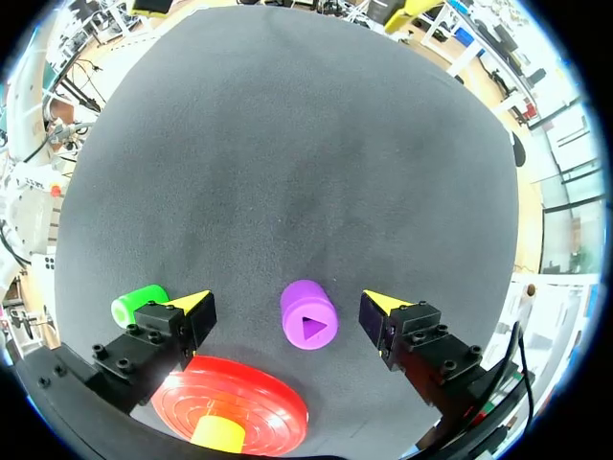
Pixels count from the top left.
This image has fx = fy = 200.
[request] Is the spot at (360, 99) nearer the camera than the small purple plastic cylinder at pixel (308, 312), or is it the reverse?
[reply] small purple plastic cylinder at pixel (308, 312)
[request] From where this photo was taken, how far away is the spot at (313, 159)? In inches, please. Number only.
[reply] 6.2
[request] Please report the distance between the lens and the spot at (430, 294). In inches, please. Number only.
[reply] 5.8
